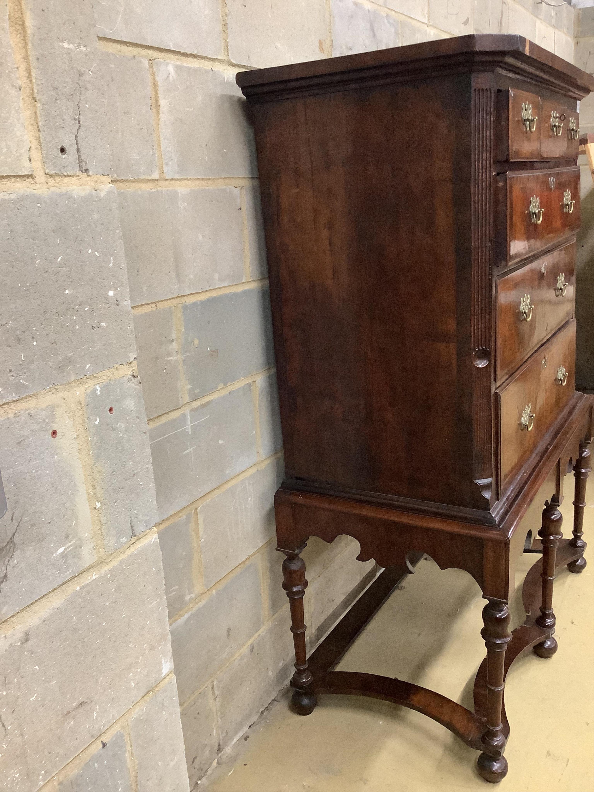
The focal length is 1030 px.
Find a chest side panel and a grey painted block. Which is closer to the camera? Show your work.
Chest side panel: at (374, 284), depth ≈ 199.2 cm
Grey painted block: at (121, 460), depth ≈ 158.2 cm
Depths: 158.2 < 199.2
Closer: grey painted block
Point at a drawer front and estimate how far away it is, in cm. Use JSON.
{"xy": [535, 399], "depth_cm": 218.3}
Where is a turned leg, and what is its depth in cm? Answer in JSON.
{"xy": [495, 690], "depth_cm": 207.4}
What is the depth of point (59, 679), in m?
1.512
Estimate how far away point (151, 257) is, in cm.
187.9
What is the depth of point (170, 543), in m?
2.001
